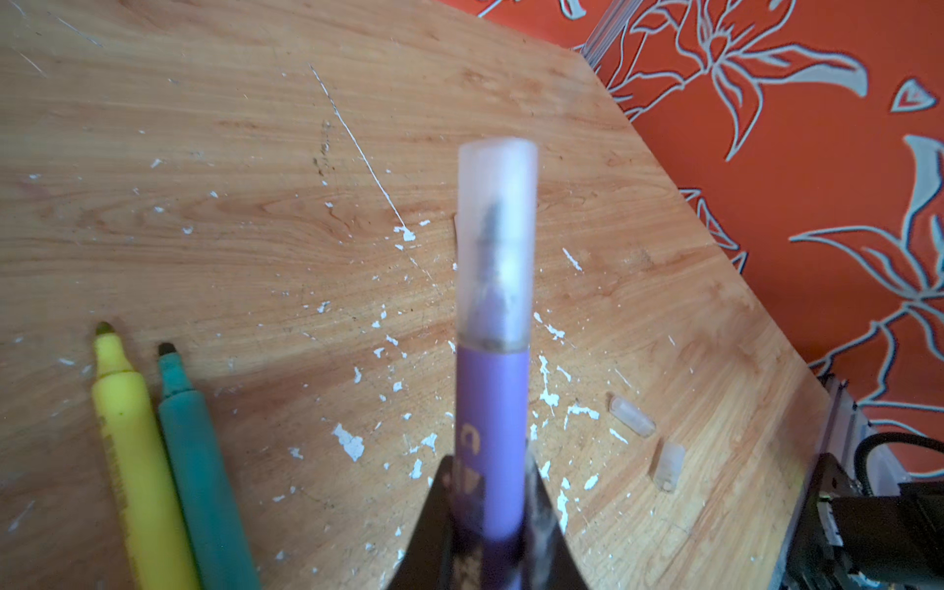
A horizontal line sweeps down the photo from the top edge. Which of the purple pen at (496, 162) or the yellow pen at (142, 482) does it touch first?

the purple pen

Suppose I flip the picture like a mirror. Where does the yellow pen at (142, 482) land relative to the purple pen at (496, 162): right or left?

right

After the wrist spins the camera 360 degrees about its viewing axis, where does the yellow pen at (142, 482) appear, right or left?

left

If the green pen at (208, 500) tows the purple pen at (496, 162) behind it, which way is the pair heading in the image, right or left?

left

